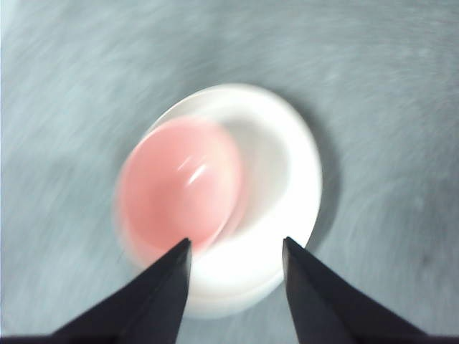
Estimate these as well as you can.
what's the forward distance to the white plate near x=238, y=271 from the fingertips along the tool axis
4.7 in forward.
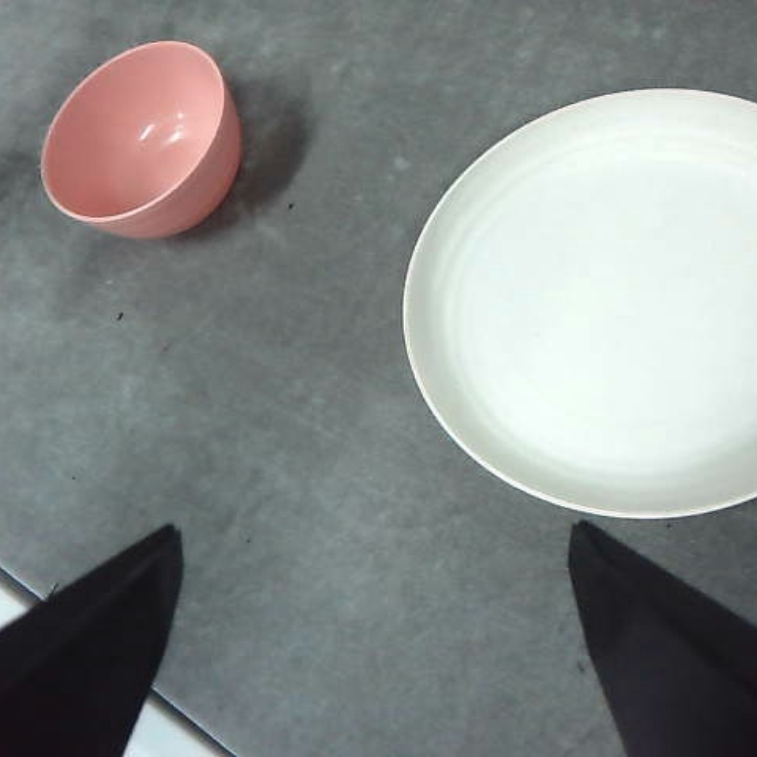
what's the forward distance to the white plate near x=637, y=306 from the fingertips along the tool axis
8.3 in forward.
